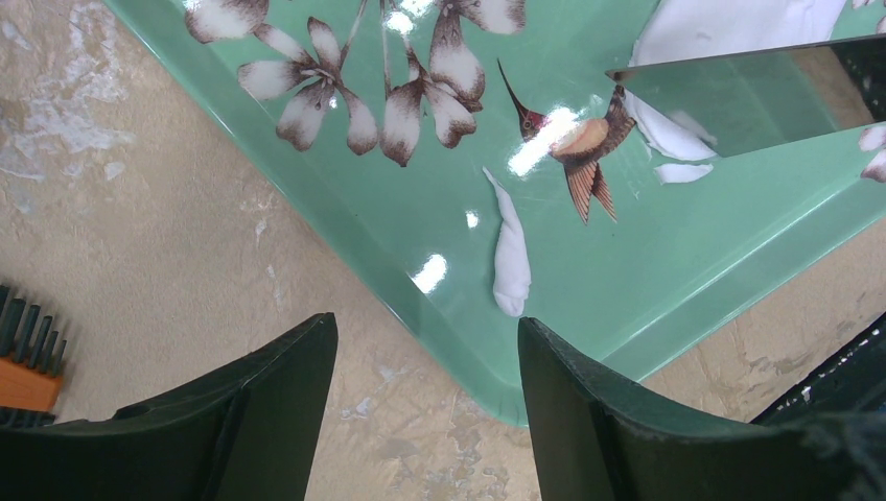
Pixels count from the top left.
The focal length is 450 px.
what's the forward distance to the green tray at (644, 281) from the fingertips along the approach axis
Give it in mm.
~52mm
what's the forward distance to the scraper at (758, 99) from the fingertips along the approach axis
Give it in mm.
~61mm
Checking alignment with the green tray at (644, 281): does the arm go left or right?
right
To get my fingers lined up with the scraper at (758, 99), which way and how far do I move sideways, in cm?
right: 11.5cm
